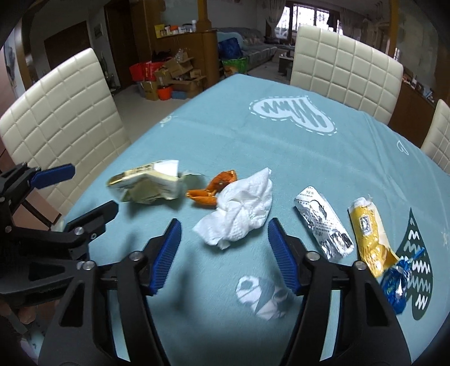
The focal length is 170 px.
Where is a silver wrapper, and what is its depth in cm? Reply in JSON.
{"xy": [332, 236], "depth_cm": 12.2}
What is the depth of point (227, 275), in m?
0.13
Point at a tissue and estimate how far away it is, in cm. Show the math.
Location: (244, 202)
Opposite edges: (224, 188), (250, 230)
Span in pixels = √((250 − 224)² + (230 − 188)²) = 49 px
True span ≈ 4.2 cm
Depth = focal length × true span ÷ span in pixels = 170 × 4.2 ÷ 49 = 14.6 cm
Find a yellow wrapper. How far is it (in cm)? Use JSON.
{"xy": [364, 219], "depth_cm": 12.9}
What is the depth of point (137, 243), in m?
0.15
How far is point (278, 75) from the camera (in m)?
2.60
